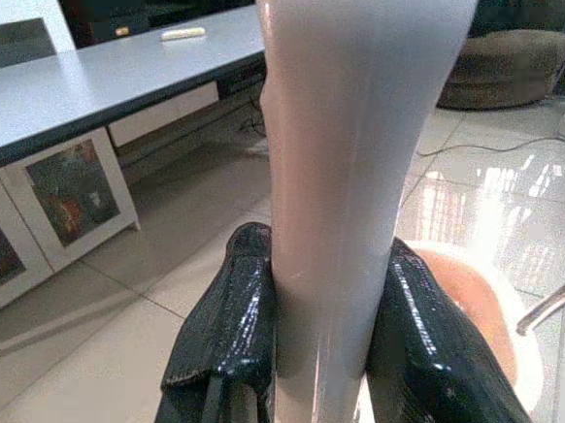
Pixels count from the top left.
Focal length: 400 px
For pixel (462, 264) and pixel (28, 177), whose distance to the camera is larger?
My answer is pixel (28, 177).
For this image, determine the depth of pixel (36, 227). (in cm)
It's about 111.1 cm away.
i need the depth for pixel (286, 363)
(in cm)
I'd say 8.0 cm.
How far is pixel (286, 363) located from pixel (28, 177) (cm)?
Straight line: 120.4 cm.
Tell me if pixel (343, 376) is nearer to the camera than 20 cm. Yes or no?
yes
